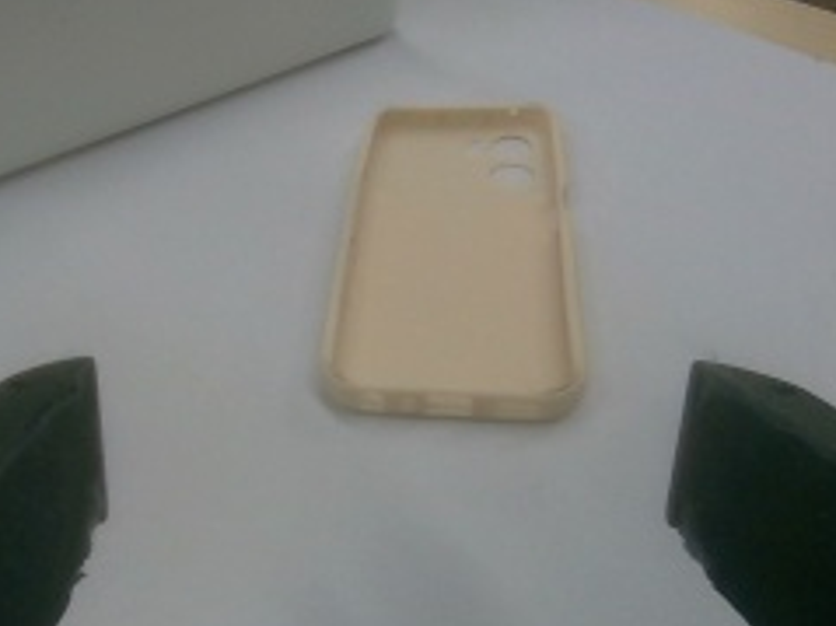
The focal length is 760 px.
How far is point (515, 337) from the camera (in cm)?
25.0
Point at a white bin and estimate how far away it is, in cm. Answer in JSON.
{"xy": [5, 43], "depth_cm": 30.7}
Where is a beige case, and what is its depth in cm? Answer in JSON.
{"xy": [456, 309], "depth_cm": 26.1}
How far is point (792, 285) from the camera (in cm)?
25.5
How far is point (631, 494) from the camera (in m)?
0.208
